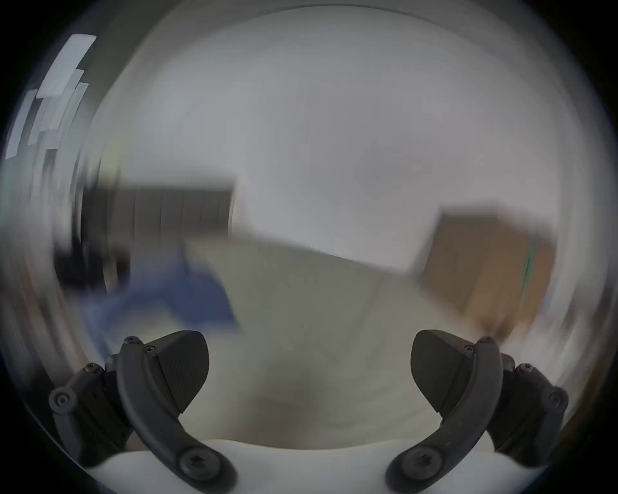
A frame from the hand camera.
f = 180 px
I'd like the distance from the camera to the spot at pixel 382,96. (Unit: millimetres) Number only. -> 922
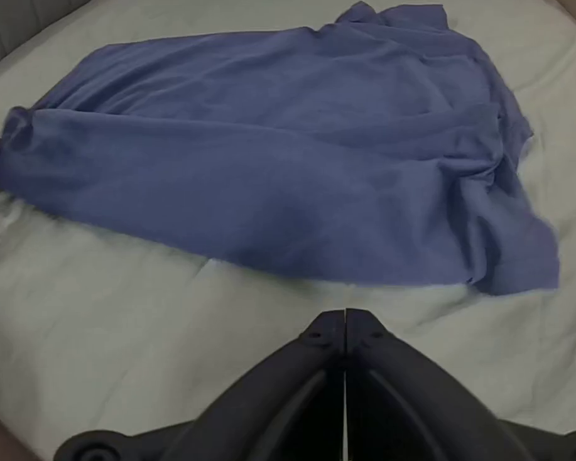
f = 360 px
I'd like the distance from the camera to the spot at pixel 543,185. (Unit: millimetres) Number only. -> 242
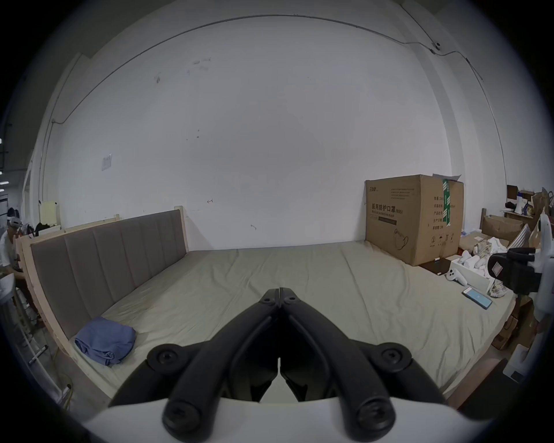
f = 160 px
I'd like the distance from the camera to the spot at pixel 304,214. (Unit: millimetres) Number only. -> 1252
